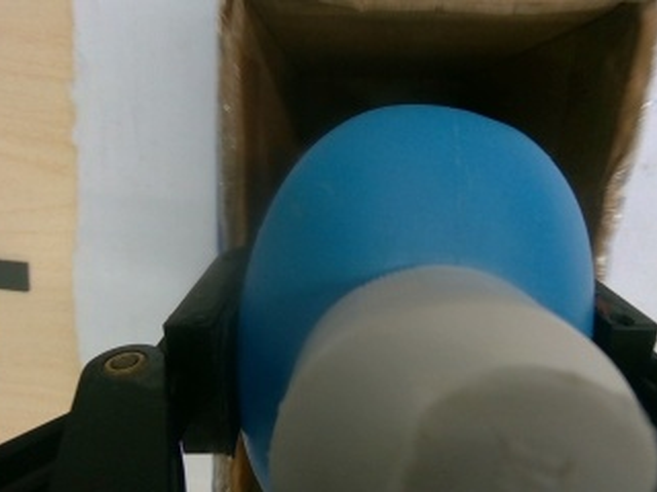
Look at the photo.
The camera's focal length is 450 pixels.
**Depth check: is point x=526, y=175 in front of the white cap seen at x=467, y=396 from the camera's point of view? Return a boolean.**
false

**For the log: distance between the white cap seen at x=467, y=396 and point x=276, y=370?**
Straight line: 4.1 cm.

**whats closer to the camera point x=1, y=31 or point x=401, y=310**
Pretty sure it's point x=401, y=310.

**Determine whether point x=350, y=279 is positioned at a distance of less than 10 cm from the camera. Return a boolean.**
true

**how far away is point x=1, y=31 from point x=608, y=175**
They're about 33.4 cm apart.

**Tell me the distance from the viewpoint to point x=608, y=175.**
It's 10.9 cm away.

